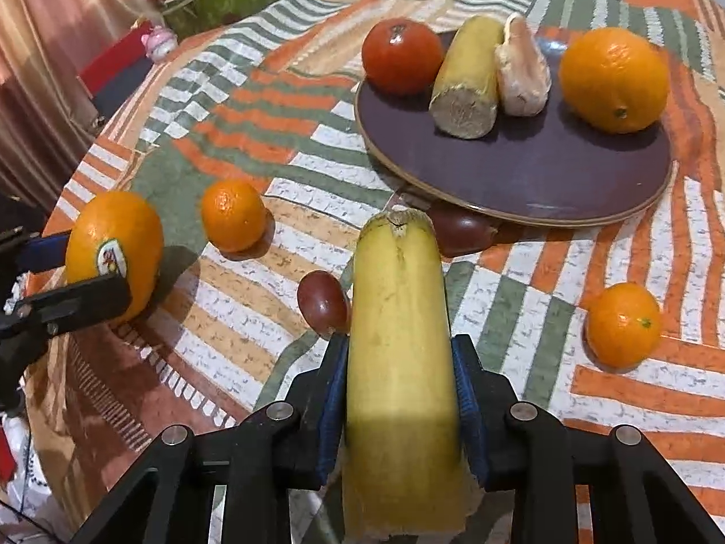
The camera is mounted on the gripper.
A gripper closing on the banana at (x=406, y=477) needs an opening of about 30mm.
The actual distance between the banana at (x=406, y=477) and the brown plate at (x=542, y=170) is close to 156mm.
